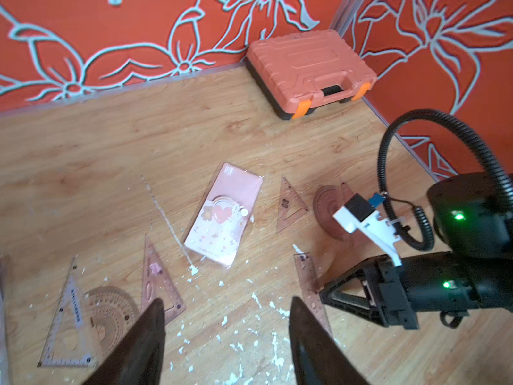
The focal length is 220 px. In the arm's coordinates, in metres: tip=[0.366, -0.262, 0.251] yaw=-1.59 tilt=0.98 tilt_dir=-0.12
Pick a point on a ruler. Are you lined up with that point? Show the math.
Ruler: at (70, 349)
Spot straight below the gripper: (198, 311)
Error right in the image ~ -0.153 m
Error up in the image ~ -0.038 m
Image right, in the arm's axes = (cos(yaw), sin(yaw)) = (cos(-1.59), sin(-1.59)) = (-0.019, -1.000)
Image up, in the arm's axes = (-sin(yaw), cos(yaw)) = (1.000, -0.019)
Move = error right * image right + error up * image up = -0.153 * (-0.019, -1.000) + (-0.038) * (1.000, -0.019) = (-0.035, 0.154) m
Goal = tip + move = (0.366, -0.262) + (-0.035, 0.154) = (0.331, -0.108) m
Distance to move = sqrt((-0.035)**2 + 0.154**2) = 0.158 m
Lined up (within 0.02 m)? 0.158 >= 0.02, so no
